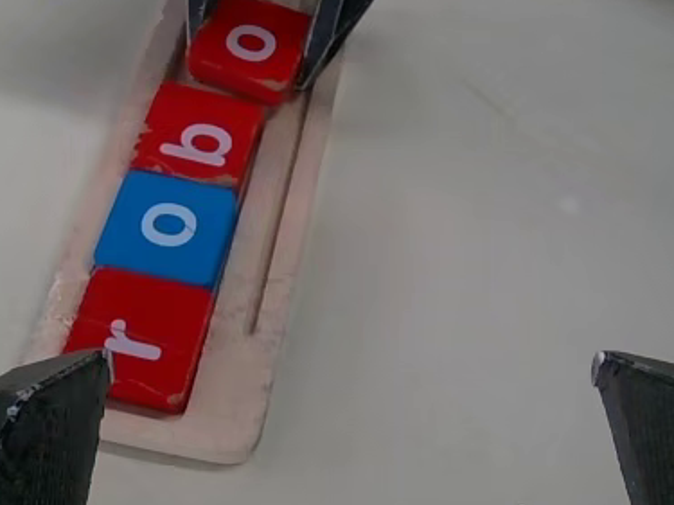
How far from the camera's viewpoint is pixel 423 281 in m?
0.195

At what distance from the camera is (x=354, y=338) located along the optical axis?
182 mm

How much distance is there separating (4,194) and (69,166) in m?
0.019

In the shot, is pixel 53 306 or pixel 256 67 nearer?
pixel 53 306

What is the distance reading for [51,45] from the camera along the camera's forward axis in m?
0.222

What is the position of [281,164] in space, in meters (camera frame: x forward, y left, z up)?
(0.206, 0.016, 0.025)

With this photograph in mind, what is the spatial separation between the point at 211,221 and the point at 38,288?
4.8 cm

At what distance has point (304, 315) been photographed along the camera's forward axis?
0.185 m

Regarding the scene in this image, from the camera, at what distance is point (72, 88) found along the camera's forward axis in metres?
0.214

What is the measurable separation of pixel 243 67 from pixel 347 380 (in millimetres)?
97

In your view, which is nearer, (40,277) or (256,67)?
(40,277)

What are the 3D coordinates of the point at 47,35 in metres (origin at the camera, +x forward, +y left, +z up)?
(0.224, 0.091, 0.068)

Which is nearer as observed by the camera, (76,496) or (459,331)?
(76,496)

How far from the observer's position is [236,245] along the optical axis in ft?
0.616

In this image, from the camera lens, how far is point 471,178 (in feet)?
0.711

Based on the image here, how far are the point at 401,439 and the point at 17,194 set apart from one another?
12.2 centimetres

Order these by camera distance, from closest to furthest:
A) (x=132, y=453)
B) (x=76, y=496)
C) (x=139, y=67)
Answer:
(x=76, y=496), (x=132, y=453), (x=139, y=67)

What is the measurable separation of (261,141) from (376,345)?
7.0 centimetres

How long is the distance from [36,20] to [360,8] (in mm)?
103

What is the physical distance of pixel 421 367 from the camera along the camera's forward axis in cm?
18.1

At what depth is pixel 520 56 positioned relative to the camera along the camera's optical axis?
248 mm

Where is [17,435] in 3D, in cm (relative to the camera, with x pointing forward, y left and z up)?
(6.7, 3.2, -1.8)

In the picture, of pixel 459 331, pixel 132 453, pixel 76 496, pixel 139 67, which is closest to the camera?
pixel 76 496
